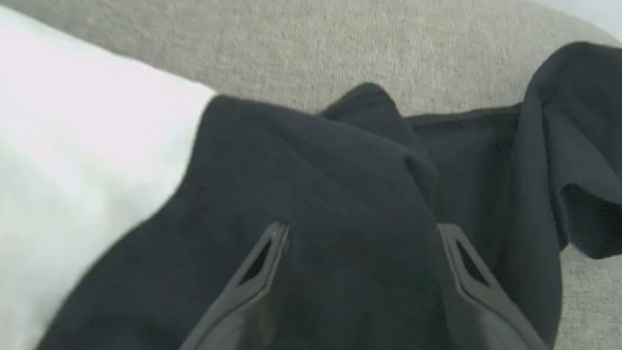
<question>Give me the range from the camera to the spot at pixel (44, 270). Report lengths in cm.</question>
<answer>Estimated at 13.0 centimetres.</answer>
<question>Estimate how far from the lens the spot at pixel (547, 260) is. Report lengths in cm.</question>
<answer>That's 14.2 centimetres.</answer>
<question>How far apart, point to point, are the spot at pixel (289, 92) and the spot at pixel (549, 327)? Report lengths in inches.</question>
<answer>Best guess: 5.8 inches.</answer>
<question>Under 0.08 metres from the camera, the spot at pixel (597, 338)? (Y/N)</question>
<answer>N</answer>
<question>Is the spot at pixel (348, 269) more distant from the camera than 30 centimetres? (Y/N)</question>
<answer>N</answer>
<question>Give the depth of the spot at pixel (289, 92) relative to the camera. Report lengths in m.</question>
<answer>It's about 0.175 metres away.</answer>
